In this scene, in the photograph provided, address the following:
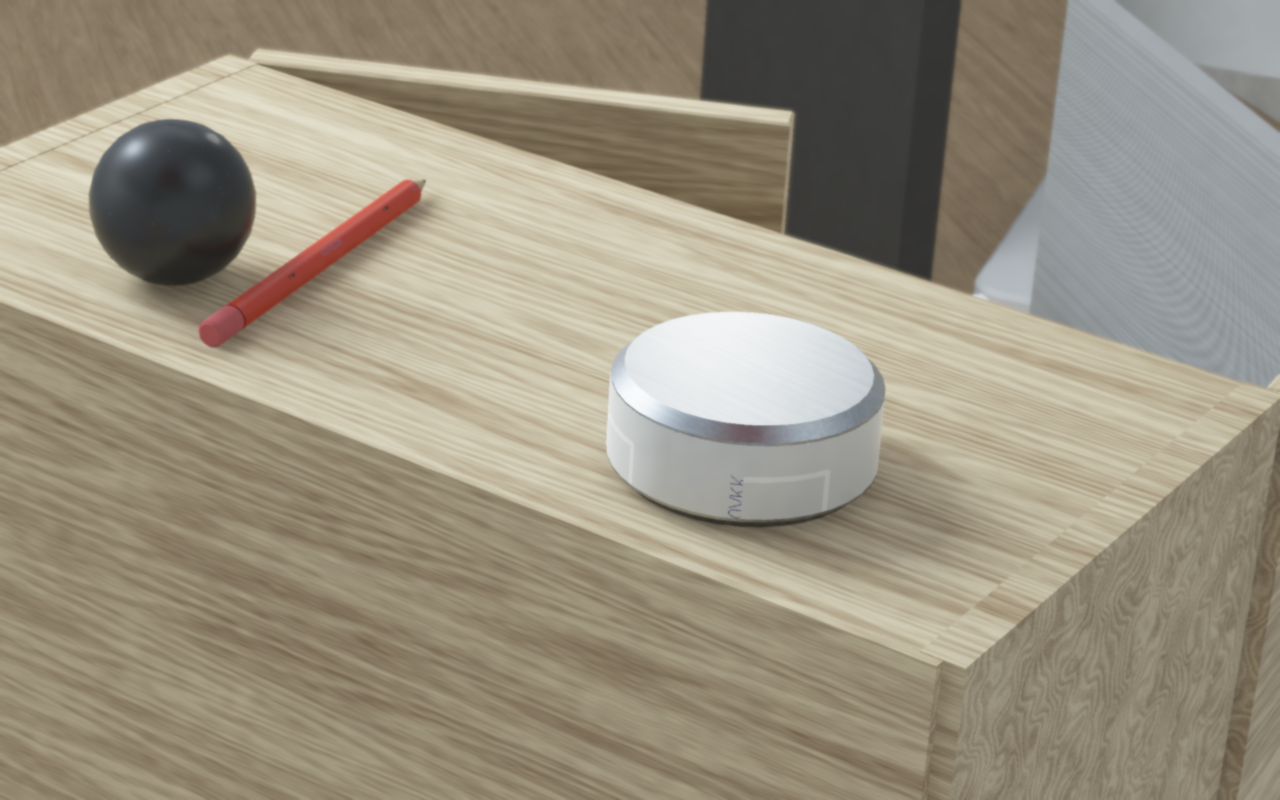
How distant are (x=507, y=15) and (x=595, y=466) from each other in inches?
184.55

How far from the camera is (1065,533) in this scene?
957 mm

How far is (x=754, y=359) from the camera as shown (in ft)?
3.193

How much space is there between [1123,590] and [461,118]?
40.2 centimetres

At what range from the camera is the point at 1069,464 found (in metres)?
0.998

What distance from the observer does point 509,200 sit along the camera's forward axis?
115.8cm

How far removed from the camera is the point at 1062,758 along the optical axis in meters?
0.975

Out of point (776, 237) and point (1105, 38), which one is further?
point (1105, 38)

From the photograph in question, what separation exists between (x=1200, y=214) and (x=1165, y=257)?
6.8cm

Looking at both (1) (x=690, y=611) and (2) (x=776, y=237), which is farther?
(2) (x=776, y=237)

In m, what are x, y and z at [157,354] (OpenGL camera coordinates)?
(-0.158, 0.015, -1.031)

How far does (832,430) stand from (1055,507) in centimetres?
8.1

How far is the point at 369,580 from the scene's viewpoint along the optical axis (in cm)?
100.5

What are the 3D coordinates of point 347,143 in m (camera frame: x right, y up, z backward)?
(-0.111, 0.098, -1.197)

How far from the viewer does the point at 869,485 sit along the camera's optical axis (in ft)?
3.176

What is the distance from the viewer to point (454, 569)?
982 mm

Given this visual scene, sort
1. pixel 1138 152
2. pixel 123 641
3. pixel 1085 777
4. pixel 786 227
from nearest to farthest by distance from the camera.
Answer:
pixel 1085 777 → pixel 123 641 → pixel 1138 152 → pixel 786 227
